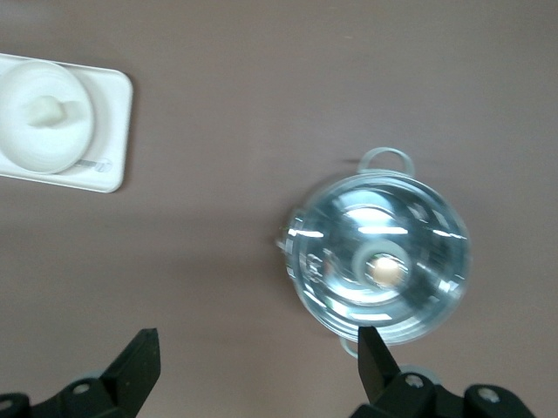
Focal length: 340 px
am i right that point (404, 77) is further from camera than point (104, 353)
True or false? false
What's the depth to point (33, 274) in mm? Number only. 651
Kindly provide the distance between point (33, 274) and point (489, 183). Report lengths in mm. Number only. 857
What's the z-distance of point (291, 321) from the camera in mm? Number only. 620
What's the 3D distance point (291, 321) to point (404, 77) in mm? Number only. 472
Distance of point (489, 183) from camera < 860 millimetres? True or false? true
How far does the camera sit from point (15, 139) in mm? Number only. 620
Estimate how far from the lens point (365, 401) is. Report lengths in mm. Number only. 623
